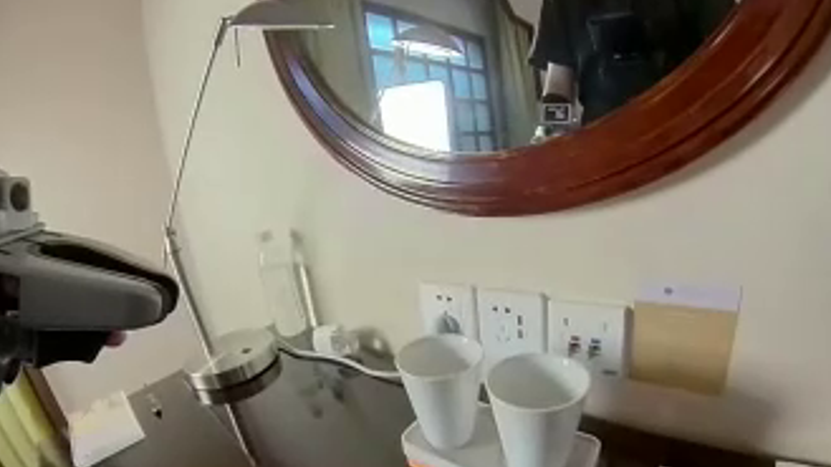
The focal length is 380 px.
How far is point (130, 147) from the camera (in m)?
1.029
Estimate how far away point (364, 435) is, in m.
0.461
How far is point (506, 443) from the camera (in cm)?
29.6
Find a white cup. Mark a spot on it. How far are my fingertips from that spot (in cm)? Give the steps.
Where the fingertips would meet: pixel (366, 464), depth ≈ 10.7 cm
White cup: pixel (438, 379), depth ≈ 31.5 cm
Forward = object depth - fingertip depth = 31.5 - 10.7 = 20.8 cm
Right of the fingertips ≈ 4.8 cm
Down from the fingertips ≈ 2.7 cm
Distance = √(forward² + right² + down²) = √(20.8² + 4.8² + 2.7²) = 21.5 cm
